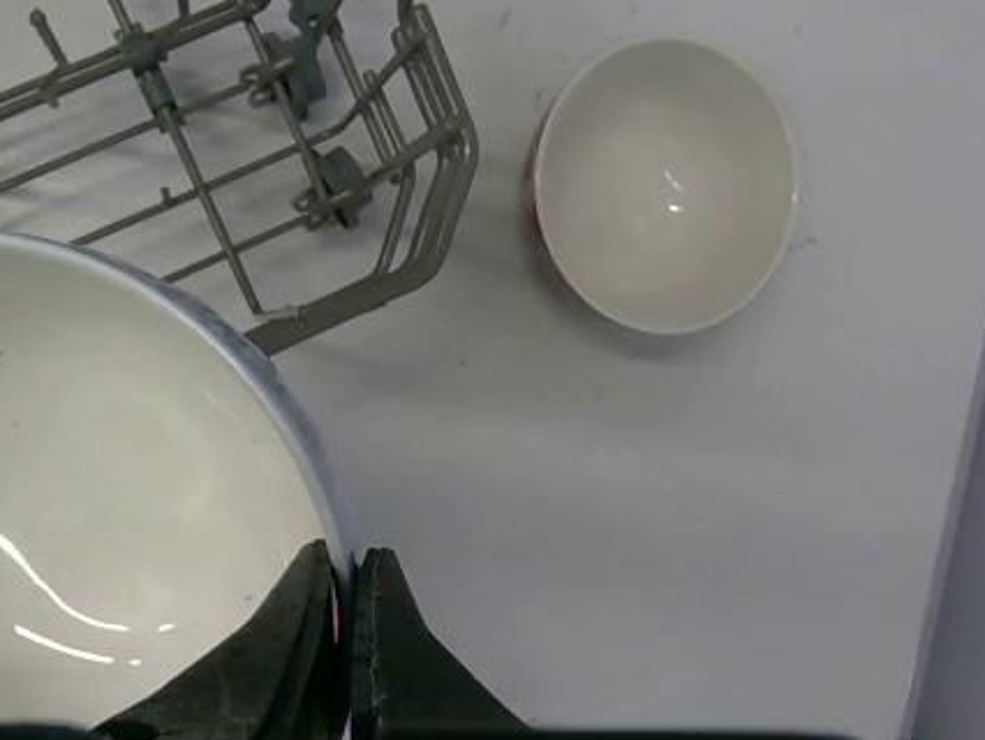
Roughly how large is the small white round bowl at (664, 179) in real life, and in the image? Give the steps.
True size ≈ 11.4 cm
Edges: (569, 87), (766, 283)
Apparent size = √((766 − 569)² + (283 − 87)²) = 278 px
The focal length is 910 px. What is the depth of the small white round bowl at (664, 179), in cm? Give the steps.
Distance from the camera = focal length × true size ÷ apparent size = 910 × 11.4 ÷ 278 = 37.3 cm
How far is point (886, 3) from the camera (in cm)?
44.0
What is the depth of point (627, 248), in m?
0.41
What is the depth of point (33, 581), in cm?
18.8
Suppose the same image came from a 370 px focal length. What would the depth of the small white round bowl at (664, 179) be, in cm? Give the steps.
Distance from the camera = focal length × true size ÷ apparent size = 370 × 11.4 ÷ 278 = 15.2 cm
